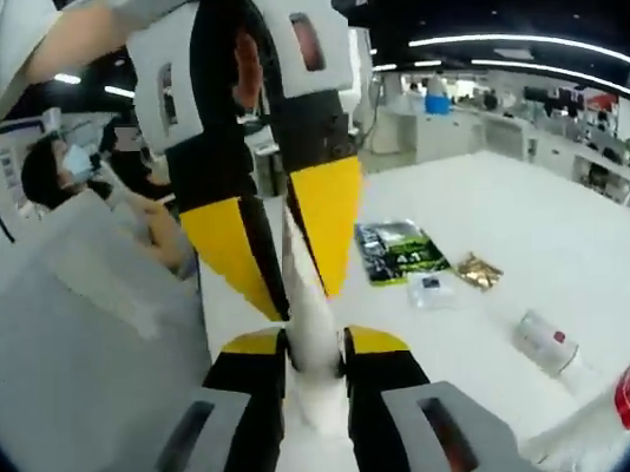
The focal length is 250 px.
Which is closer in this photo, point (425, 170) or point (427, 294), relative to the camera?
point (427, 294)

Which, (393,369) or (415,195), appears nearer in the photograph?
(393,369)

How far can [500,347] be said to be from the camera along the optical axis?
18.7cm

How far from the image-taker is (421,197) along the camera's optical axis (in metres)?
0.511

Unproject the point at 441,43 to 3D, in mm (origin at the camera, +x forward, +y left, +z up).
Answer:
(3397, -2568, 3814)

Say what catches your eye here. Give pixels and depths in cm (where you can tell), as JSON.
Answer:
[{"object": "red label", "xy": [562, 338]}, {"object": "green sachet", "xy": [400, 251], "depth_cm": 35.2}, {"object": "small white sachet", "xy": [432, 287], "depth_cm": 28.2}, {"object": "gold wrapper", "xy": [479, 271], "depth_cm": 28.8}, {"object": "packet", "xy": [306, 289], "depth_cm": 8.1}]

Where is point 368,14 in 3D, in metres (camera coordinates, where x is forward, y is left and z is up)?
(3.041, -0.959, 3.885)

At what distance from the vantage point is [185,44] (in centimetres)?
5.9

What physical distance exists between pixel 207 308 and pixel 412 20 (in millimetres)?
5057

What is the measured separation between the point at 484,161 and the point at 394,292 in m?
0.801

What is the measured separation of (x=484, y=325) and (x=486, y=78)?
5.553 metres

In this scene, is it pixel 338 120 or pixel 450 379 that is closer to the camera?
pixel 338 120

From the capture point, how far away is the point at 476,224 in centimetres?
39.4

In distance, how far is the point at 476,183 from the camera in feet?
1.867

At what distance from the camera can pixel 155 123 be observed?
0.065 meters

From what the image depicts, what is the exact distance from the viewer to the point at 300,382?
0.308 ft

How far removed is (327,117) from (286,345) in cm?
8.5

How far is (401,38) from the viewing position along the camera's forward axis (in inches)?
142.54
